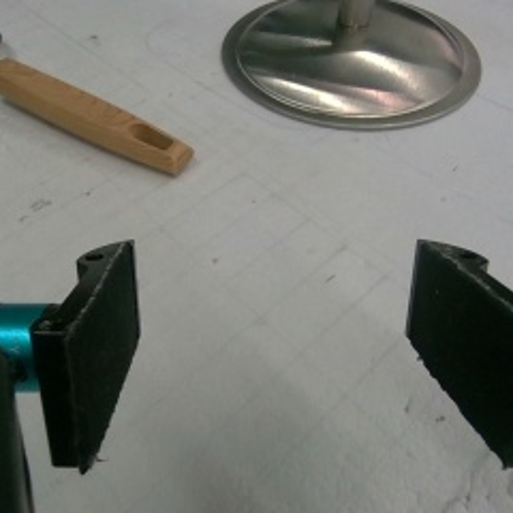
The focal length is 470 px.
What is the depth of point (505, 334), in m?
0.073
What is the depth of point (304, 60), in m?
0.256
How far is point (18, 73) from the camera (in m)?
0.233
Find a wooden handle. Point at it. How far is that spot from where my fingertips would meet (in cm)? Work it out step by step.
Where the fingertips would meet: pixel (262, 283), depth ≈ 11.2 cm
Wooden handle: pixel (54, 101), depth ≈ 22.3 cm
Forward = object depth - fingertip depth = 22.3 - 11.2 = 11.1 cm
Right of the fingertips ≈ -9.1 cm
Down from the fingertips ≈ -8.1 cm
Distance = sqrt(forward^2 + right^2 + down^2) = sqrt(11.1^2 + (-9.1)^2 + (-8.1)^2) = 16.5 cm
